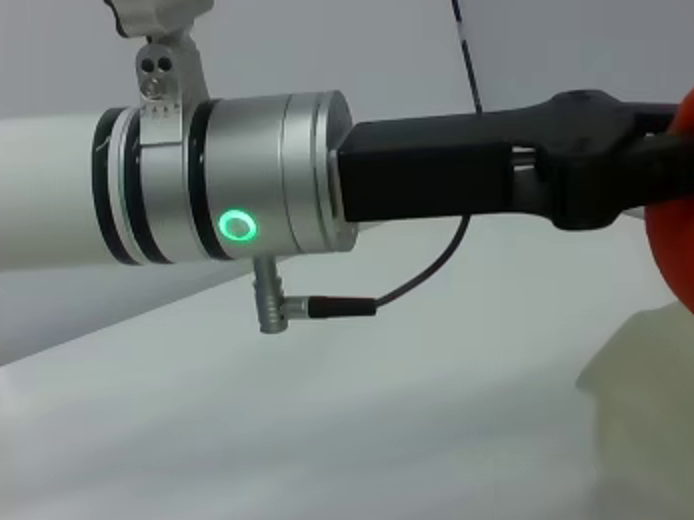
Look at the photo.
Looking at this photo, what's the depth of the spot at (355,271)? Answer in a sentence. The distance between the lens and the spot at (355,271) is 0.840m.
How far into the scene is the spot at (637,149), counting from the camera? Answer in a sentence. The spot at (637,149) has a depth from the camera of 0.372m.
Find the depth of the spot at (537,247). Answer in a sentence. Measured from the camera, the spot at (537,247) is 0.790m away.
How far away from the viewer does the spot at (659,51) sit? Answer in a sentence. Looking through the camera, the spot at (659,51) is about 0.717m away.
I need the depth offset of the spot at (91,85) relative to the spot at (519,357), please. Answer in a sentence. The spot at (91,85) is farther from the camera than the spot at (519,357) by 0.205m.
